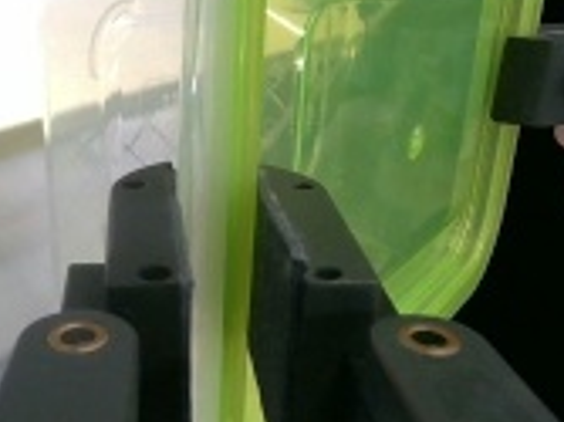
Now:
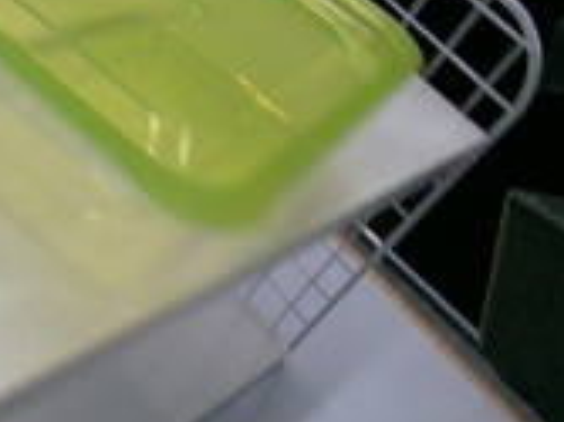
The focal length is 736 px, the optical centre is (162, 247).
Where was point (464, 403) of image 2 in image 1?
hidden
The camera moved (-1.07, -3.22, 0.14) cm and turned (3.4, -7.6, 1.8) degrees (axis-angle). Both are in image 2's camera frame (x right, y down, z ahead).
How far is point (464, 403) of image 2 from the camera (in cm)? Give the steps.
Match in image 1: hidden, so can't triangulate
Estimated depth ~ 52.2 cm
